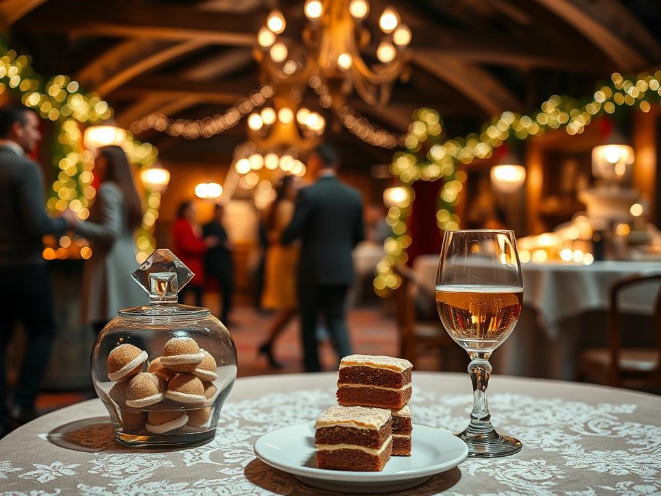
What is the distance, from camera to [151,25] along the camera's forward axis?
7805 mm

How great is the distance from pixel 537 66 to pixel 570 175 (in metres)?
1.44

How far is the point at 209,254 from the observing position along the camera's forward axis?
26.7 feet

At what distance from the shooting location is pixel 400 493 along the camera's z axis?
0.68 metres

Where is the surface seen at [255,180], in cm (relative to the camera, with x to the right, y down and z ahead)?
(-112, -101, 1107)

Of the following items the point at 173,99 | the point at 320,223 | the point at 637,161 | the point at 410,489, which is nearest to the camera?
the point at 410,489

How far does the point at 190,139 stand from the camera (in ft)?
52.2

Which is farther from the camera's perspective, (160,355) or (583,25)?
(583,25)

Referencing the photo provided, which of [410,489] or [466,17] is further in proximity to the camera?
[466,17]

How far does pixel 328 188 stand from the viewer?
4372 mm

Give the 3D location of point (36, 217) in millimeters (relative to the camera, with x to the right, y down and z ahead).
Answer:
(-1230, -126, 3096)

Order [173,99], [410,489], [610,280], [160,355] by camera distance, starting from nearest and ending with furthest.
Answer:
1. [410,489]
2. [160,355]
3. [610,280]
4. [173,99]

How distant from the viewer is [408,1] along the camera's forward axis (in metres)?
10.3

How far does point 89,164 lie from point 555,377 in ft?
20.4

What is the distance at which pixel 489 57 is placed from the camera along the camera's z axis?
8753 mm

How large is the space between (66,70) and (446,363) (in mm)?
5906

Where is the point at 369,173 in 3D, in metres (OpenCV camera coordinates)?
(0.86, -1.66, 16.50)

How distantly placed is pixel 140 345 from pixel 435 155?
1115cm

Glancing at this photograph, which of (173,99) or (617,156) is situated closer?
(617,156)

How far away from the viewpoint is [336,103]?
5.30m

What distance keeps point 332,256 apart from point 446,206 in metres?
7.06

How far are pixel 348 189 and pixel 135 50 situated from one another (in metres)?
6.20

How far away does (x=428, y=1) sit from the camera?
1033 cm
